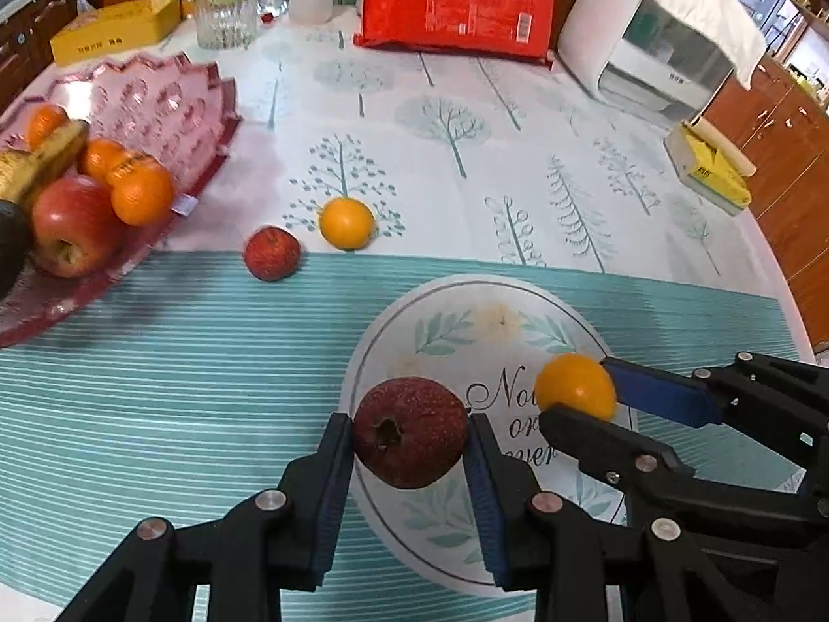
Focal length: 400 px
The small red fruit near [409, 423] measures 32 millimetres across.
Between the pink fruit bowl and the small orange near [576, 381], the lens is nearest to the small orange.
